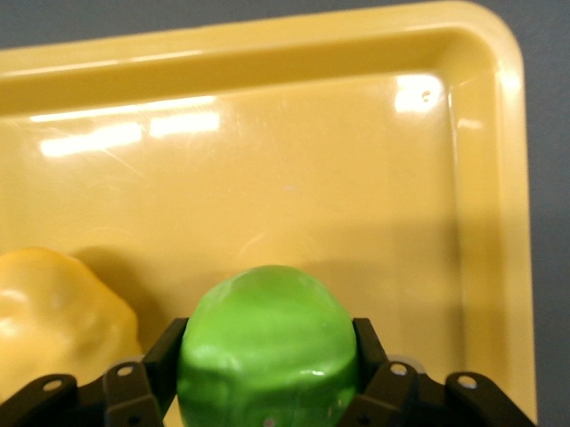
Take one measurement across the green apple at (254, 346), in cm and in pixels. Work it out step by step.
Real size ≈ 6.2 cm
Opposite edges: (181, 346), (356, 346)
Apparent size = 356 − 181 = 175 px
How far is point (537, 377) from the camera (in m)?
0.22
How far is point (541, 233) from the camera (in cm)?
21.1
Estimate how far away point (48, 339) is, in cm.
15.7
